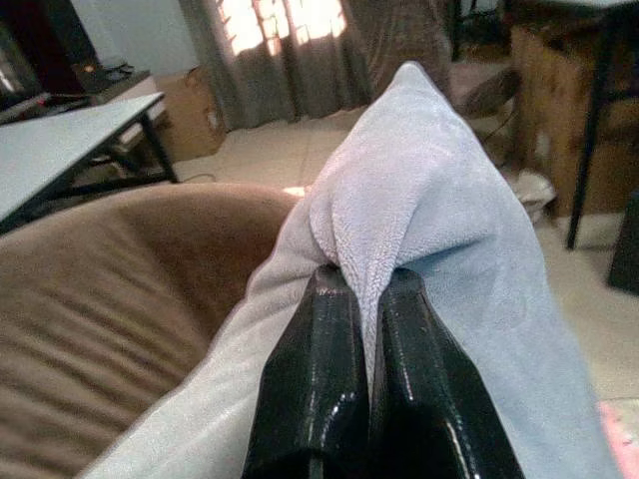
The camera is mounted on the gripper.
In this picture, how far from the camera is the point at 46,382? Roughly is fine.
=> Around 47cm.
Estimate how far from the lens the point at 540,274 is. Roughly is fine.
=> Around 14cm.
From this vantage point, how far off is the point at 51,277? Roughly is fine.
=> Around 53cm.
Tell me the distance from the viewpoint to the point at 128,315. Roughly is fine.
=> Around 57cm.
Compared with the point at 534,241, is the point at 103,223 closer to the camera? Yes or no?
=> No.
